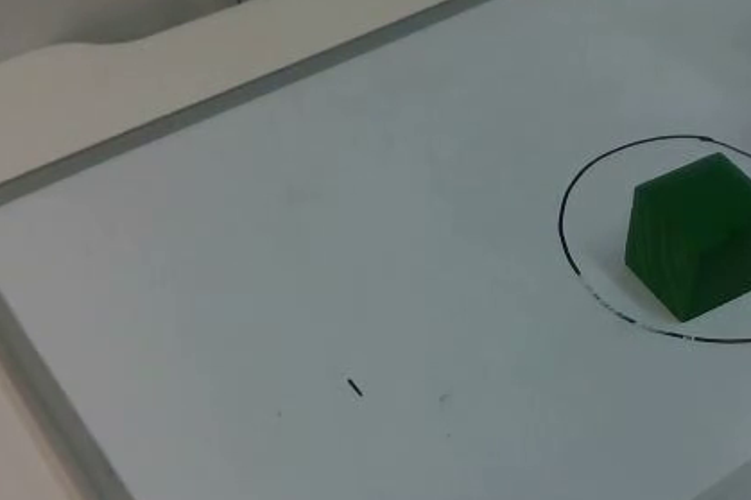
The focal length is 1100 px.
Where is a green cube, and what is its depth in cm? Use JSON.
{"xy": [703, 223], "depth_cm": 48.9}
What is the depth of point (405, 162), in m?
0.60
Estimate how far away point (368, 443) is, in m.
0.48
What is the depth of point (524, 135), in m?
0.61
